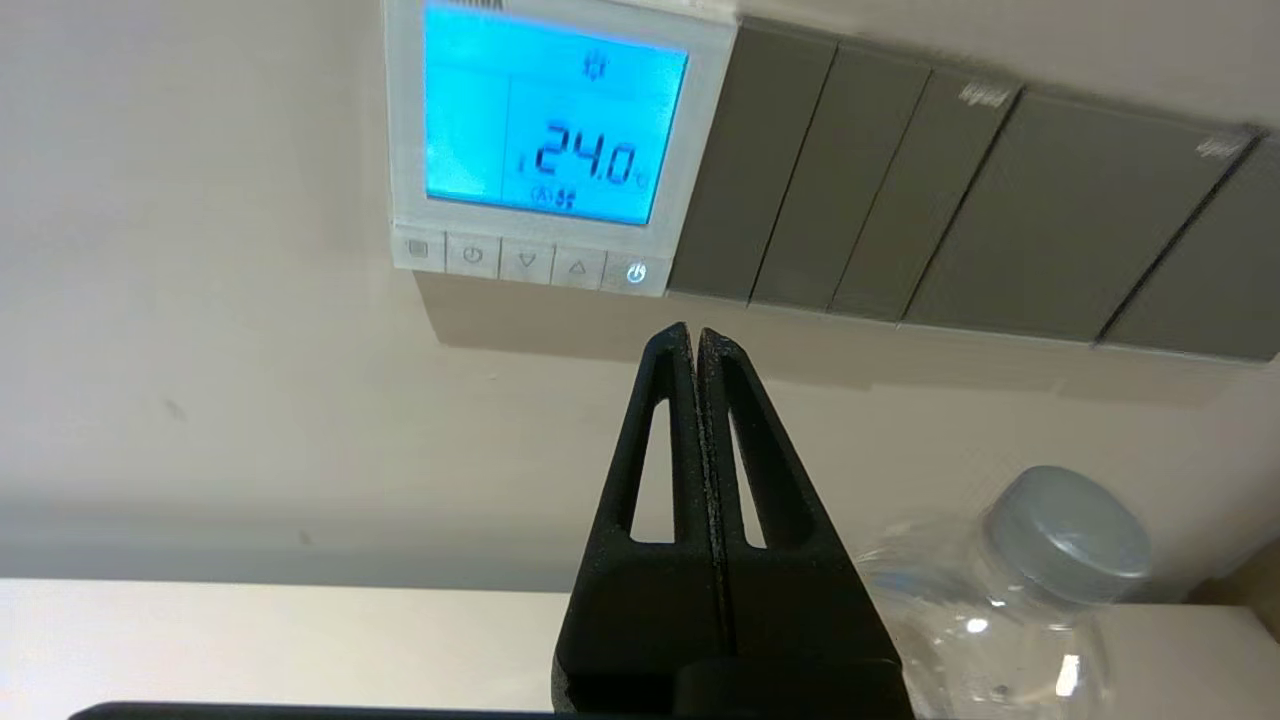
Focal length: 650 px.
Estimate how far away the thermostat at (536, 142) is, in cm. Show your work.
Real span ≈ 8.4 cm
Edge pixels: (389, 134), (702, 152)
Span in the image = sqrt((702 - 389)^2 + (152 - 134)^2) = 314 px
Distance = focal length * real span / span in the image = 650 * 8.4 / 314 = 17.4 cm
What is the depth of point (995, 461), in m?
0.32
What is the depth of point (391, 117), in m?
0.17
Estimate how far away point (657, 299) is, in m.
0.23
